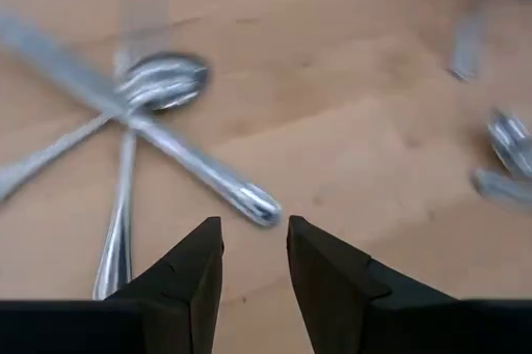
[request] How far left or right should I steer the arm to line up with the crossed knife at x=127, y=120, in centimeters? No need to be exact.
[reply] Left 7 centimeters.
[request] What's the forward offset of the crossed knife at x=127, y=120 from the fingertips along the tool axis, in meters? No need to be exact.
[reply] 0.11 meters.
